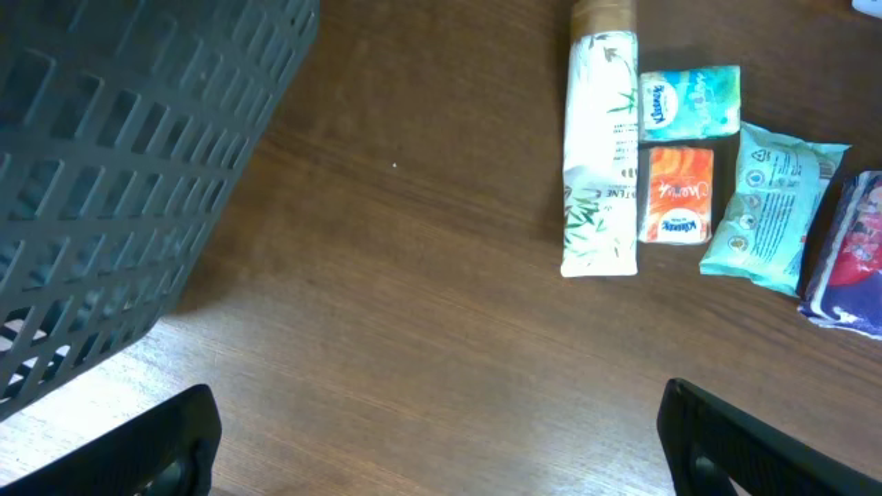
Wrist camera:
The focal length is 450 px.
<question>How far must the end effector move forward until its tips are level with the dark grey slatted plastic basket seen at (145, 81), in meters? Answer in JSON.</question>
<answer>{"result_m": 0.140}</answer>
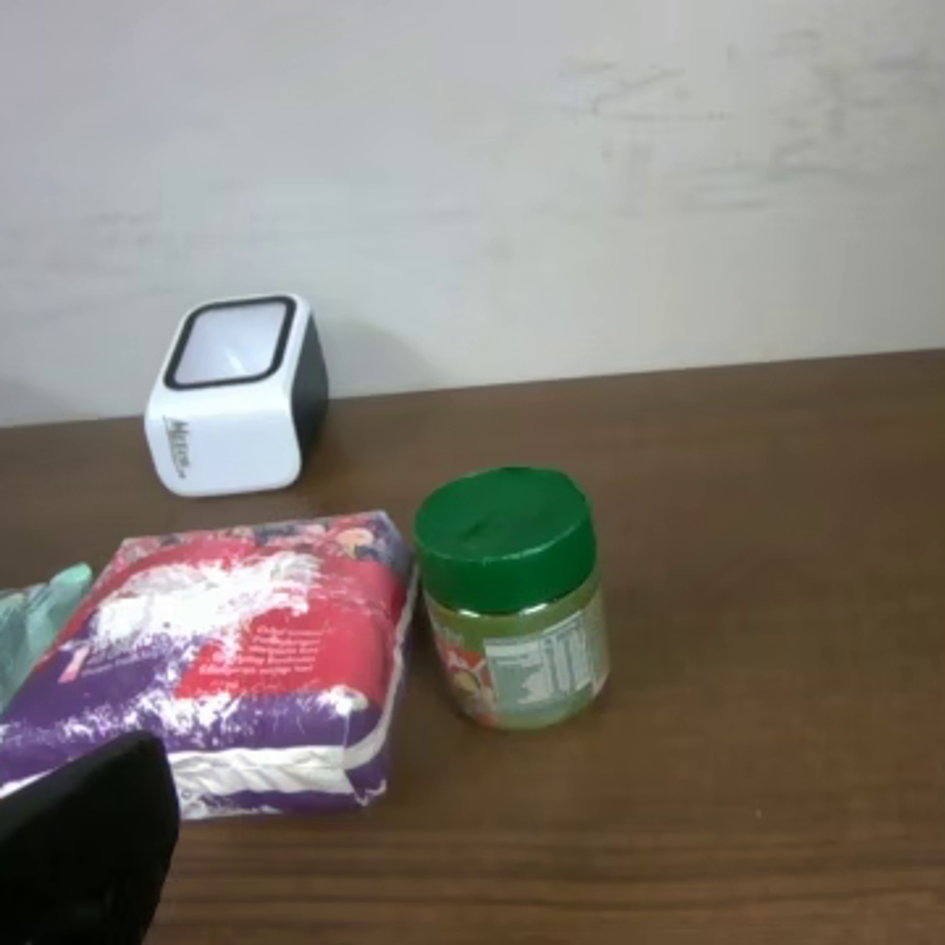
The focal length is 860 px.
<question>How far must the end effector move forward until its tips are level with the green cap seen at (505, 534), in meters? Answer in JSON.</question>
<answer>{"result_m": 0.193}</answer>
